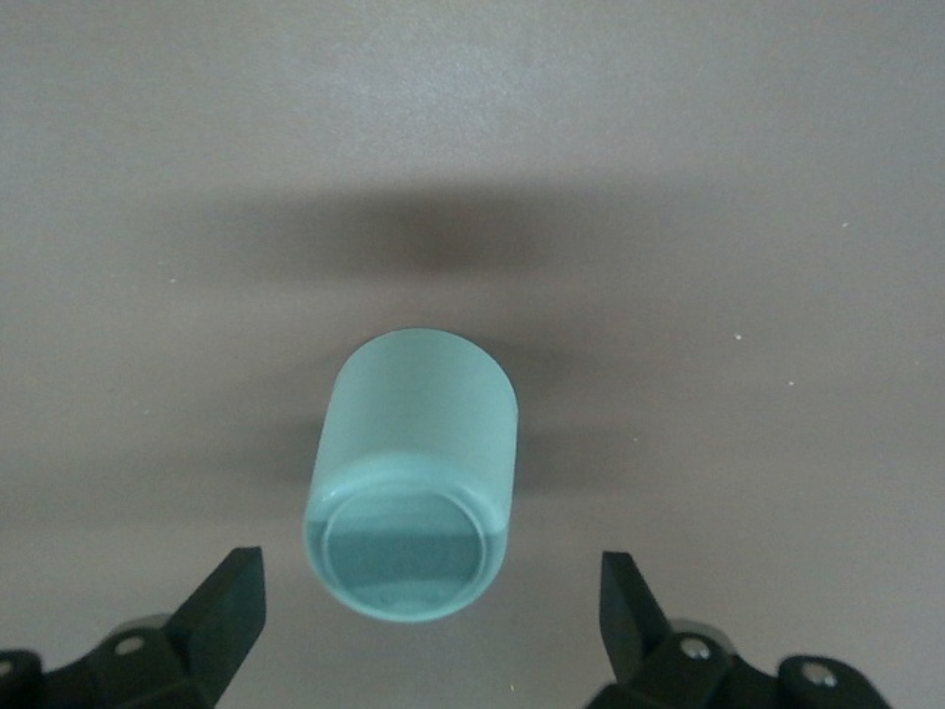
Q1. How far sideways must you move the gripper to be aligned with the mint green plastic cup? Tell me briefly.
A1. Looks like 7 mm left.

Q2. The mint green plastic cup is how far from the camera? Tell me briefly.
A2. Approximately 149 mm.

